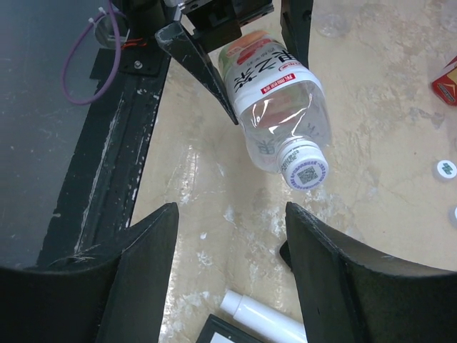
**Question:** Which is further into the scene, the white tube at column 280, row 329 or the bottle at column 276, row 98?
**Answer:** the white tube

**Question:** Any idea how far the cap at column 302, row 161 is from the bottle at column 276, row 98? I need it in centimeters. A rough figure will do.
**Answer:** about 6 centimeters

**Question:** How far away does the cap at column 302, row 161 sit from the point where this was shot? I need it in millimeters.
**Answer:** about 178 millimeters

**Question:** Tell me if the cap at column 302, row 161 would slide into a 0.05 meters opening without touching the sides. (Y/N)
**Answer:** Y

